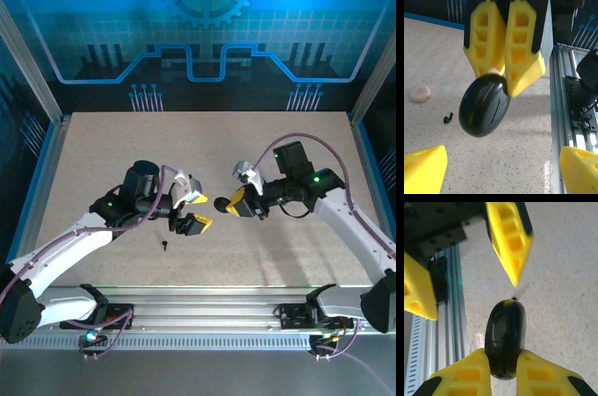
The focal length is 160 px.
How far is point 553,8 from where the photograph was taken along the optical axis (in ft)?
0.43

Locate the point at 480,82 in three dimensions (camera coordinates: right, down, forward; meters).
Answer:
(-0.013, -0.009, 0.100)

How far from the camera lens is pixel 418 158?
7.2 centimetres

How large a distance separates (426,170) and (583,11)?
67.9 centimetres

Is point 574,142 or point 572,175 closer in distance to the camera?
point 572,175

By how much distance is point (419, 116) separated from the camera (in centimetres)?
36.0

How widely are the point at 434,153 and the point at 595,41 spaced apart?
73.1 centimetres

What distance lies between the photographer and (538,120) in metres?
0.40

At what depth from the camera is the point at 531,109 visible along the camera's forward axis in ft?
1.36

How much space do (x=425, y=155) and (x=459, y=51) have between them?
1.682 ft

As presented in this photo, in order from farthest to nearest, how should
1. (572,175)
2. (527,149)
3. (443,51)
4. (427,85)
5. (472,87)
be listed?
(443,51) → (427,85) → (527,149) → (472,87) → (572,175)

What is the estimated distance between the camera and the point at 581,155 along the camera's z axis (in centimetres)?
7.7

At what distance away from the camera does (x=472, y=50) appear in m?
0.12

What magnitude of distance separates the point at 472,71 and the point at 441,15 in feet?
1.21

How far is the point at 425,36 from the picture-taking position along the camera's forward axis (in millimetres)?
570

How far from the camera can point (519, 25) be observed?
10.9cm

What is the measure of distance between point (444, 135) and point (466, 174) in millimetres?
96

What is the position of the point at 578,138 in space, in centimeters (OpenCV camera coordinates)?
(18.7, 10.0, 37.9)

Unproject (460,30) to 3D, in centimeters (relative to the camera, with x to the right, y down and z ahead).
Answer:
(-16.1, -26.4, 62.6)

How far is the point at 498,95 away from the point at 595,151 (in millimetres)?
362

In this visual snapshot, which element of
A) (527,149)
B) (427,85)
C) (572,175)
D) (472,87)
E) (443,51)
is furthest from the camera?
(443,51)

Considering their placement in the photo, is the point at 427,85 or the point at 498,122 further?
the point at 427,85

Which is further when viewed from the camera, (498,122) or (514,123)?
(514,123)
